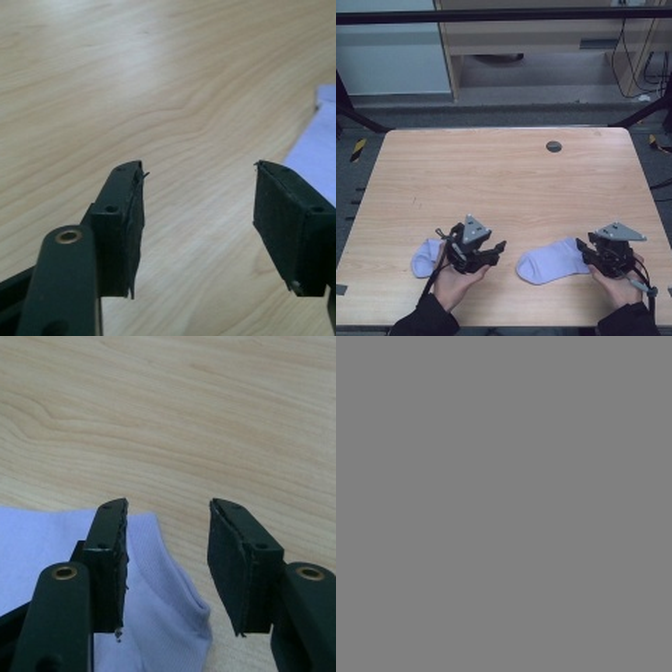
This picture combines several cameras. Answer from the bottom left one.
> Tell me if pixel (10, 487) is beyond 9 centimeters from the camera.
yes
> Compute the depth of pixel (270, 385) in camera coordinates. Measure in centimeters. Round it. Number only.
25
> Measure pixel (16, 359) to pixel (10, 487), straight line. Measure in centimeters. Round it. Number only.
15
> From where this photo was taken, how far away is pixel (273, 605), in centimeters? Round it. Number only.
8
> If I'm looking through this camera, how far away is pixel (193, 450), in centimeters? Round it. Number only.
21
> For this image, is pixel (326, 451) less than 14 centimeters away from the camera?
no
